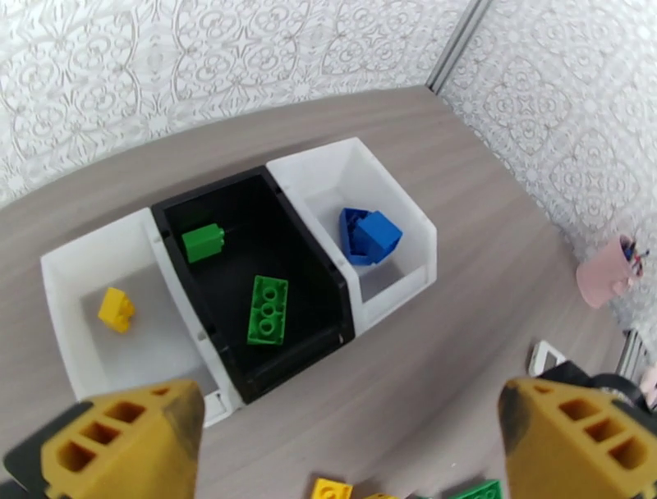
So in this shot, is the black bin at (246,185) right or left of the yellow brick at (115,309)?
right

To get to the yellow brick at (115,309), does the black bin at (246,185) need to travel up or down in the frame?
down

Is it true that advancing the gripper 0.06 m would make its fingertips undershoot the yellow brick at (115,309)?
Yes

